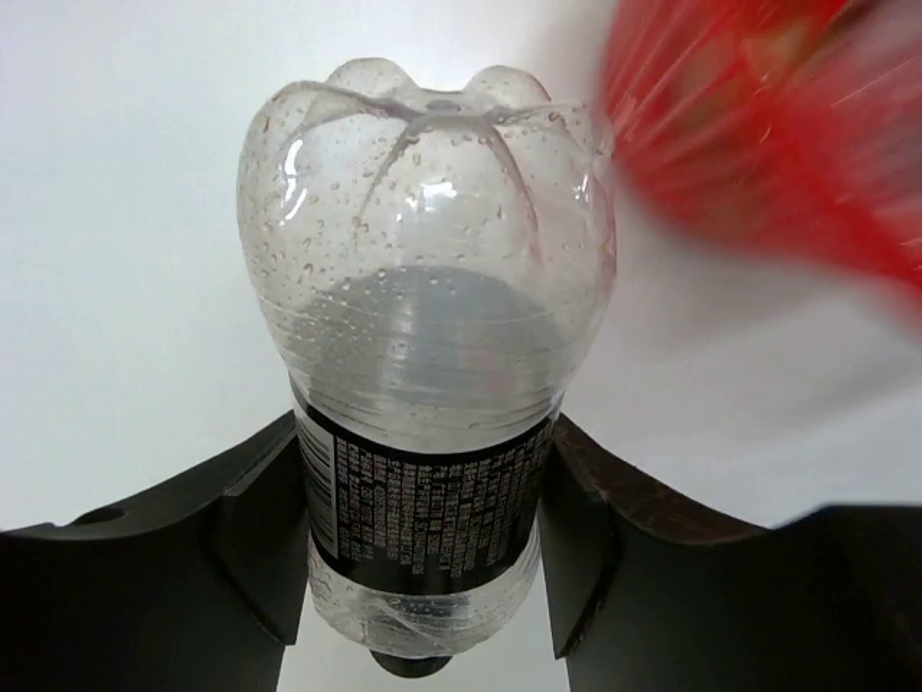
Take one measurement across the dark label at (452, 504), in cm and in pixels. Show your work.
Actual span ≈ 4.6 cm
Edges: (309, 497), (534, 509)
Apparent span = √((534 − 309)² + (509 − 497)²) = 225 px
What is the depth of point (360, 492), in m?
0.102
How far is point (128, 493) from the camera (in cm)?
34.4
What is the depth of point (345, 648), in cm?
36.0
